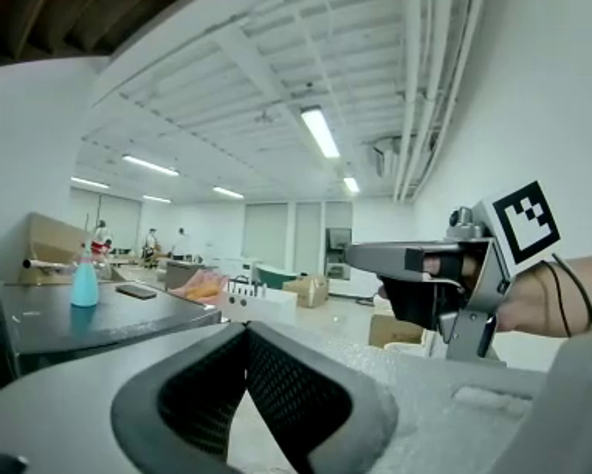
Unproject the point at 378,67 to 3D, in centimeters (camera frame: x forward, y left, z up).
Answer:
(179.8, -83.2, 150.1)

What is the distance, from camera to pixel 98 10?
670 mm

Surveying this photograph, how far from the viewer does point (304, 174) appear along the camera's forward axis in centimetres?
516.9

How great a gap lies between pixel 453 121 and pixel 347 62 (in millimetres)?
1427

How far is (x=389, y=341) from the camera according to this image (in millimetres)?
2691

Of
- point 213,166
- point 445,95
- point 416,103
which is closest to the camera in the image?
point 445,95

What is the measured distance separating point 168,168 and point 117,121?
6.815 ft

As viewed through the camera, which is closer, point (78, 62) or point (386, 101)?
point (78, 62)

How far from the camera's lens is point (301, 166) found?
4.663 m

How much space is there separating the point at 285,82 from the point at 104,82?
1803 mm

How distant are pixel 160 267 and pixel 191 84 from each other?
4958 mm

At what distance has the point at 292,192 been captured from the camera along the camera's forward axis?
5726 mm

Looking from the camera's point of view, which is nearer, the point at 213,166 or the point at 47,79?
the point at 47,79

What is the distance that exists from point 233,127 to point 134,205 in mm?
4345

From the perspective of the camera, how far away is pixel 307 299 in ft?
16.871

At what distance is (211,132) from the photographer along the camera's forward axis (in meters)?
3.121

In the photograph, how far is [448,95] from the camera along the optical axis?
171.7 cm

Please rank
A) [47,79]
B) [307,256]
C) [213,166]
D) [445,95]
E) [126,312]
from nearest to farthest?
1. [126,312]
2. [47,79]
3. [445,95]
4. [213,166]
5. [307,256]

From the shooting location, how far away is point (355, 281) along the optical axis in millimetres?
5927

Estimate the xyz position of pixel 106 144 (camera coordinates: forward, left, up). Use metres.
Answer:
(3.268, 3.595, 1.716)

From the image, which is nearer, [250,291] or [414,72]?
[414,72]

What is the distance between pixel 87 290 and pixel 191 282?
3.151 m

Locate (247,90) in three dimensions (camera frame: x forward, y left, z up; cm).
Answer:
(215.1, 47.4, 157.5)
